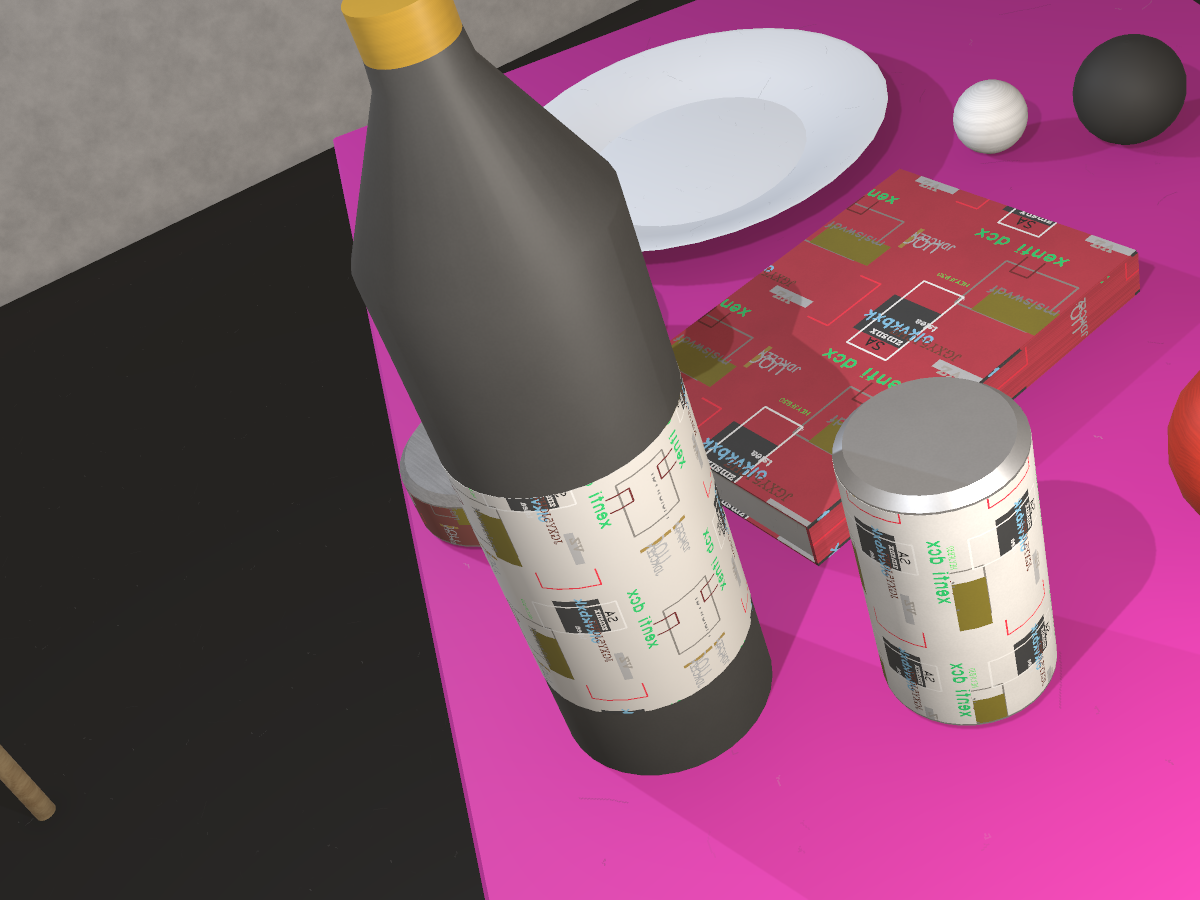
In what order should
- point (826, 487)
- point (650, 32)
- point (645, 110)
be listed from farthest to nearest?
1. point (650, 32)
2. point (645, 110)
3. point (826, 487)

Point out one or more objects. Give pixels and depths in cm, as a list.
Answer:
- can (950, 547): 48.1 cm
- book (878, 330): 69.4 cm

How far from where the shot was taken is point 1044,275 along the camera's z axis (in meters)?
0.69

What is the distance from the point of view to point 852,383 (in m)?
0.67

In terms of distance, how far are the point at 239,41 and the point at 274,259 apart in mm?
476

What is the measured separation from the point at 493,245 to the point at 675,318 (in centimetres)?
37.5

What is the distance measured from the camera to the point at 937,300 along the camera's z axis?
69.8cm

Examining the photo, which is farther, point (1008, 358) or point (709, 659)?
point (1008, 358)

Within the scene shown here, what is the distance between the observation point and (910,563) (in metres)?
0.49

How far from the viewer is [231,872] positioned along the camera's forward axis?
1816 millimetres

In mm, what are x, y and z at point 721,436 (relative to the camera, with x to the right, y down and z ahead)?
(55, -6, 670)

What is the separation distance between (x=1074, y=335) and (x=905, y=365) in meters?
0.08

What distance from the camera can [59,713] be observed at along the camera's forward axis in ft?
6.94

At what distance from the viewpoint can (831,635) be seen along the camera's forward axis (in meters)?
0.60

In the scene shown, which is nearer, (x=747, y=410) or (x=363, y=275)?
(x=363, y=275)

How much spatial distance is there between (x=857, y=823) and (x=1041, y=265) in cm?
30.0

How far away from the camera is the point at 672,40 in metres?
1.02

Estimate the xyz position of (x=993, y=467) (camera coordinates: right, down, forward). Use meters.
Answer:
(0.127, 0.006, 0.473)
